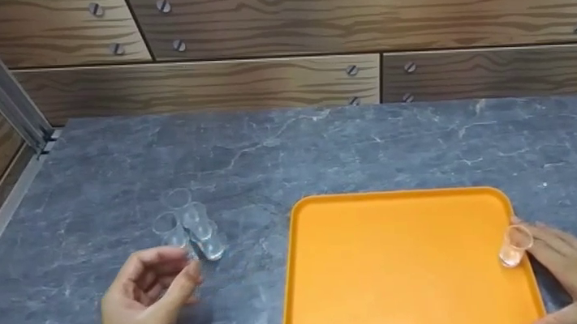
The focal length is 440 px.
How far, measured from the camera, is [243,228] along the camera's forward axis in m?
0.63

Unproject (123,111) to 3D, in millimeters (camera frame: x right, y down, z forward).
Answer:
(-281, -89, 826)

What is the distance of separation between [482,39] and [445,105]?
0.13 meters

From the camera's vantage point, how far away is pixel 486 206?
22.58 inches

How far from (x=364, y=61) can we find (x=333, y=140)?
13.6 cm

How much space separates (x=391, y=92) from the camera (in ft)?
2.41

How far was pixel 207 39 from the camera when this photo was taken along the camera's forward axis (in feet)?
2.27

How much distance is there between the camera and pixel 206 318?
557 mm

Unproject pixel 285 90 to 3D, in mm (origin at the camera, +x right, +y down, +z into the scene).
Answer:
(-4, -122, 754)

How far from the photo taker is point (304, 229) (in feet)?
1.98

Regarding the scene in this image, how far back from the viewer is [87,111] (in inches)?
32.87

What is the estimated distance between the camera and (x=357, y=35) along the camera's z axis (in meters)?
0.66

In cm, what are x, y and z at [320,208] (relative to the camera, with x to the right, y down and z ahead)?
(4.6, 6.6, 62.1)

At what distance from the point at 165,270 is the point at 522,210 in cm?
46.2

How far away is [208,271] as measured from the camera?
599 millimetres
